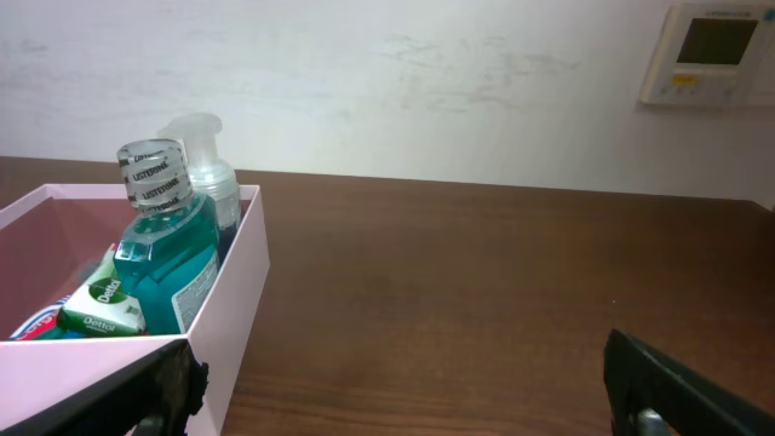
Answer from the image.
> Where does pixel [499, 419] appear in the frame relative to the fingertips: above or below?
below
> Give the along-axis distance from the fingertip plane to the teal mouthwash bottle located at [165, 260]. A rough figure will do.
116 mm
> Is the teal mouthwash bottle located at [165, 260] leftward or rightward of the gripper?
left
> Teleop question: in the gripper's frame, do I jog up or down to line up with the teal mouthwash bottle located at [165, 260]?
down
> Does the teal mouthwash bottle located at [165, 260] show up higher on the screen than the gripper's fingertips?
yes
